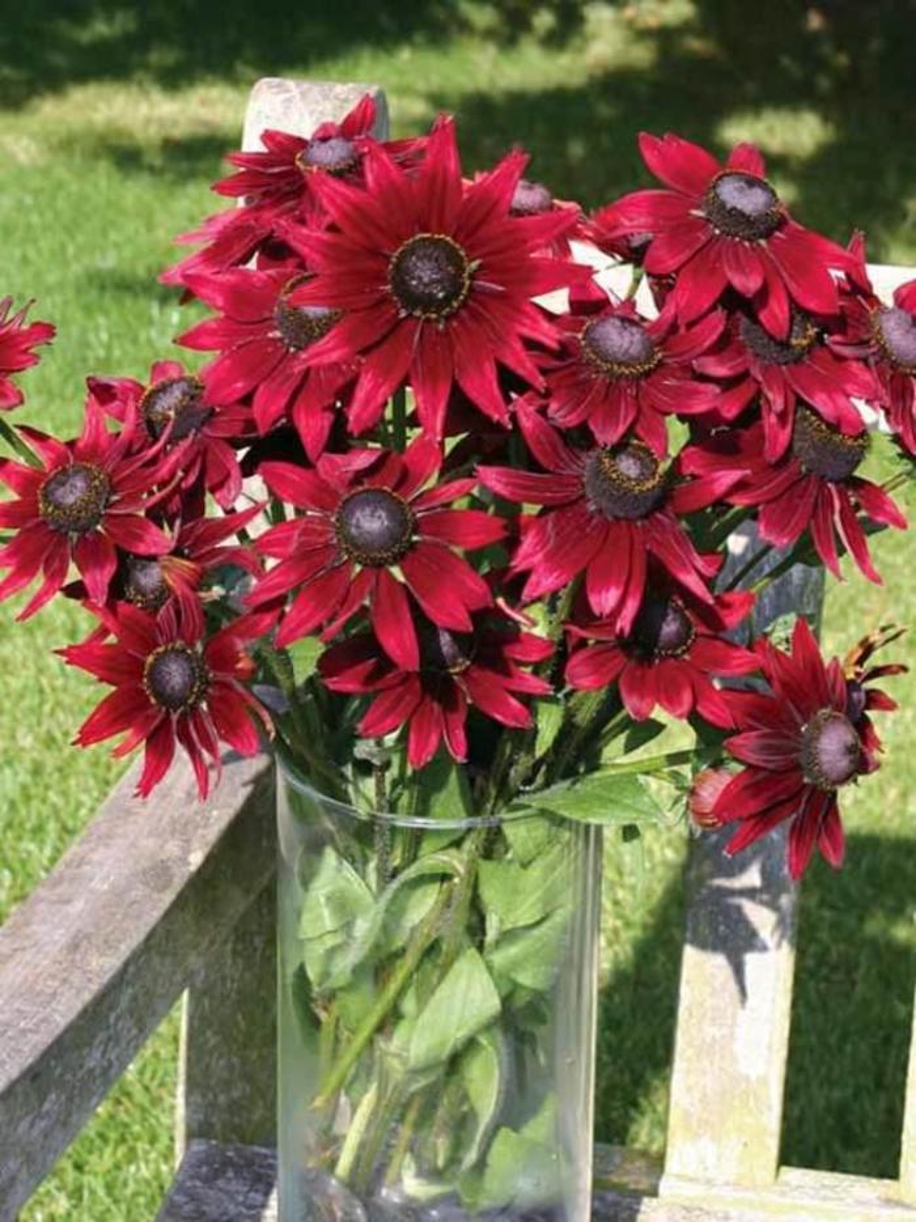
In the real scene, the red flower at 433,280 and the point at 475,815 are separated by 7.9 in, point to point.
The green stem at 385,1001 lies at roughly 45.1 in from the camera.
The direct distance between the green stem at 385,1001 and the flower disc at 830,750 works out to 7.1 in.
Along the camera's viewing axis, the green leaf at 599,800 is 43.7 in out.
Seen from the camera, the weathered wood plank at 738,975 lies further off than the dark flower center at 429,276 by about 15.2 in.
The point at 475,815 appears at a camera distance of 44.7 in.
